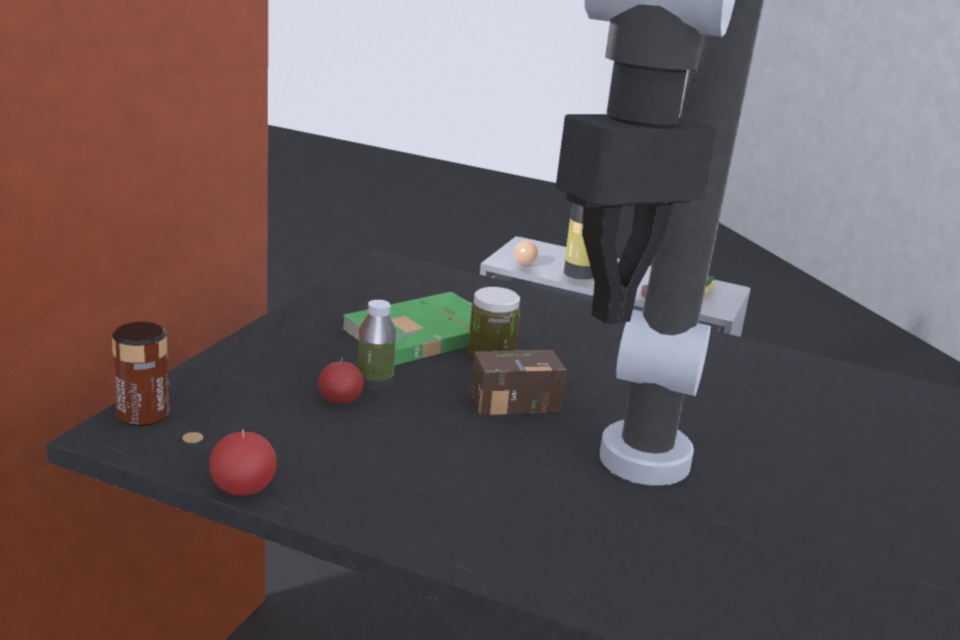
the book at (423, 325) z distance from camera: 5 feet
